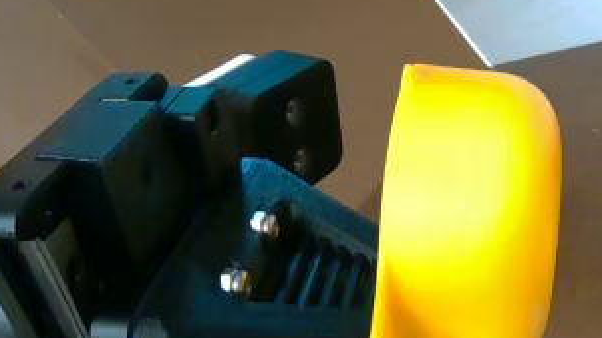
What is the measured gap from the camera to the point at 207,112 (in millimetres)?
159

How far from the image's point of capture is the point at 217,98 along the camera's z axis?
0.163 m

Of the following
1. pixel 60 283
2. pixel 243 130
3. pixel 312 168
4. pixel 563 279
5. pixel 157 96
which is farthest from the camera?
pixel 563 279

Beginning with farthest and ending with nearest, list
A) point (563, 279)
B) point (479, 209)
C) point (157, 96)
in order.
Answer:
point (563, 279) > point (157, 96) > point (479, 209)

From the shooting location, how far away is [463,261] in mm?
97

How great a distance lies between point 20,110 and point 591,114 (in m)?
0.668

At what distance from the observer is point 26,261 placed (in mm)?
127

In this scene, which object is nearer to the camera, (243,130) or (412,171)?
(412,171)

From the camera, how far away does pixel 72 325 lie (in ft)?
0.443

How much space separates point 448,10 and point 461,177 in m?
0.919

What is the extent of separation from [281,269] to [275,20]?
2.622 feet

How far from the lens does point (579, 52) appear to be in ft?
2.521

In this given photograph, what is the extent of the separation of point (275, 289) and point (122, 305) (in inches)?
1.24

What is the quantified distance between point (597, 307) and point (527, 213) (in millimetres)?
363

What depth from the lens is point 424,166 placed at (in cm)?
10.2

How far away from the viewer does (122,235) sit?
13.6cm

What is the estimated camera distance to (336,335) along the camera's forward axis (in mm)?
128

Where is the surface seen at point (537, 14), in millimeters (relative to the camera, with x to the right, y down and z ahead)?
(301, -196, 804)

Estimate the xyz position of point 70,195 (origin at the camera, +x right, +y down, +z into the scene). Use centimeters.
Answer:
(-4.5, 0.6, 13.3)

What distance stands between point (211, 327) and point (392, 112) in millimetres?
845

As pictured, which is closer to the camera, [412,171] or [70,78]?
[412,171]

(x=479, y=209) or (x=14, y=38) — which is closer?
(x=479, y=209)

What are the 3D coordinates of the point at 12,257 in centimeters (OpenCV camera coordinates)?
(-5.4, 1.7, 12.8)
